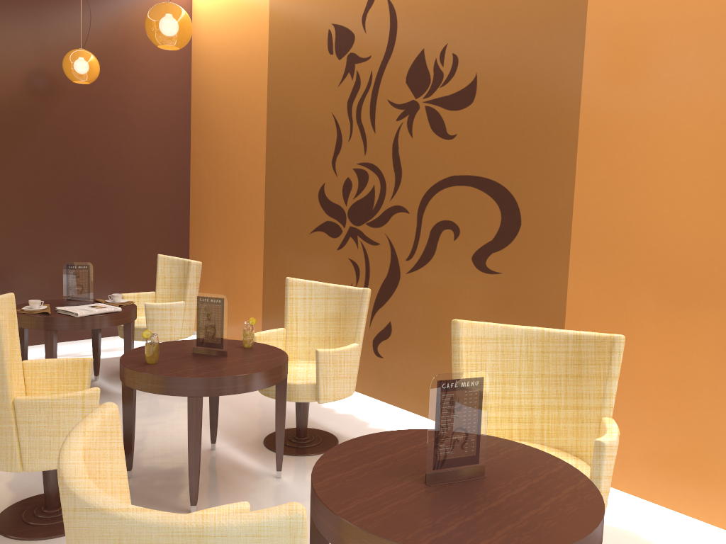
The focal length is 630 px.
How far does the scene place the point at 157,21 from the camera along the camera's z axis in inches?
156

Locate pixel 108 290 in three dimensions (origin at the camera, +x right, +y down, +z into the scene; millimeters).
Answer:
(-2579, 190, 6362)

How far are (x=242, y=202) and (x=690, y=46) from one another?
412 centimetres

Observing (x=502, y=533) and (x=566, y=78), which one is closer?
(x=502, y=533)

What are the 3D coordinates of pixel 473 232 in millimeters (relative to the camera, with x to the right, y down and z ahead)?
(690, -245, 3909)

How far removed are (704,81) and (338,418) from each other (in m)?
3.06

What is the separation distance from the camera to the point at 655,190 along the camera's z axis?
120 inches

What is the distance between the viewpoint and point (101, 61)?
6.10 m

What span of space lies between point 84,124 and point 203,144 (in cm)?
114

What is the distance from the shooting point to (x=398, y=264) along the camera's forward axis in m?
4.43

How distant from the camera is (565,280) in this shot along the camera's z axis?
344 centimetres

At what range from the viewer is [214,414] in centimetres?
380

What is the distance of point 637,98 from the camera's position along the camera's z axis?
10.2 ft

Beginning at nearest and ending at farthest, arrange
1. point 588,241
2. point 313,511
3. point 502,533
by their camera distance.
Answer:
point 502,533 < point 313,511 < point 588,241

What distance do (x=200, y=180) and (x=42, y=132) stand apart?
154 cm

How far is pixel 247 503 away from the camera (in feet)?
5.64

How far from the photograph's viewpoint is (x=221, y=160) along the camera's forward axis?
20.6 feet

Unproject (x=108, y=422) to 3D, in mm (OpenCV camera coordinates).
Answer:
(-579, 342, 1429)

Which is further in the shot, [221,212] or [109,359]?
[221,212]

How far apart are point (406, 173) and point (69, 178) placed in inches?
139

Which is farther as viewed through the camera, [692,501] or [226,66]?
[226,66]

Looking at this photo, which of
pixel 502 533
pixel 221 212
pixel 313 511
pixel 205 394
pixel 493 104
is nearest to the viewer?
pixel 502 533

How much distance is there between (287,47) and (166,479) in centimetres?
364
